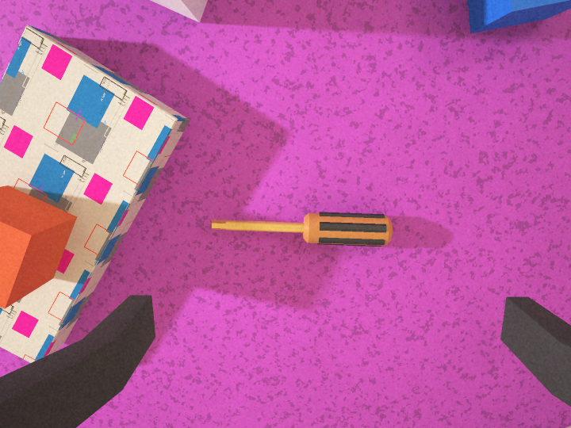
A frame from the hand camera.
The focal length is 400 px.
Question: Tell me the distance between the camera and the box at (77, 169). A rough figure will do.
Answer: About 25cm

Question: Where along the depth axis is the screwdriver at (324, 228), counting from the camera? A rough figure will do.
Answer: About 26cm

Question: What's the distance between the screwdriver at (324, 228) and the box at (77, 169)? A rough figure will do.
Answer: About 16cm

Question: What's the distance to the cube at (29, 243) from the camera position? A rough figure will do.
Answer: About 21cm

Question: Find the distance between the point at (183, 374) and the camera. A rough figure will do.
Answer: About 31cm

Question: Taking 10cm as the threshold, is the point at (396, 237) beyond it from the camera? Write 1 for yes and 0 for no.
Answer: 1

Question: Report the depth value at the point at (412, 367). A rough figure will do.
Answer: About 31cm

